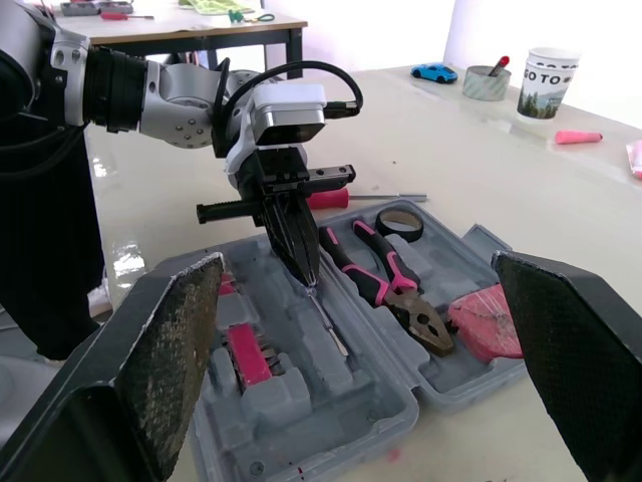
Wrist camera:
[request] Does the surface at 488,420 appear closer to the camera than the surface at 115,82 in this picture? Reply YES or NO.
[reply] YES.
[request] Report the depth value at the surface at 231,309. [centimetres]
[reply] About 27.4 cm.
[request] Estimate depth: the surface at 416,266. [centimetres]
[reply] About 31.2 cm.
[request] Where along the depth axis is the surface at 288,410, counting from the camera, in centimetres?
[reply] About 22.4 cm.
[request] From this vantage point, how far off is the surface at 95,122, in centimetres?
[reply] About 31.2 cm.
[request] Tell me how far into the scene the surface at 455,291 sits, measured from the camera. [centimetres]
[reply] About 29.2 cm.
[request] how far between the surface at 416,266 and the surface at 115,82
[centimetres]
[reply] About 27.1 cm.
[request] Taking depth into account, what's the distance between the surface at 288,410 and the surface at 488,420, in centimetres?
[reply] About 11.9 cm.
